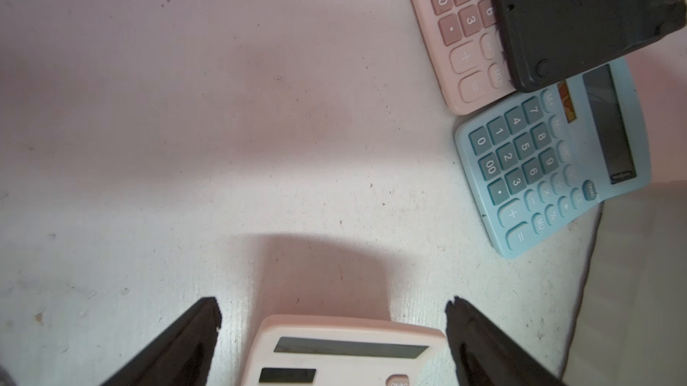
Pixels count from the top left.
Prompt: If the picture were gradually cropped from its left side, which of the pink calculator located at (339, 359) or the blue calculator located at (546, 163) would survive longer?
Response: The blue calculator.

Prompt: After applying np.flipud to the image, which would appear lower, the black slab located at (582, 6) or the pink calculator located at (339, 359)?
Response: The black slab.

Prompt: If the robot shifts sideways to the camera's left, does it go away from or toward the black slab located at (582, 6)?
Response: Away from.

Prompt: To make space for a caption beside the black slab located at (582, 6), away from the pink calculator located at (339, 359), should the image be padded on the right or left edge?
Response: Right.

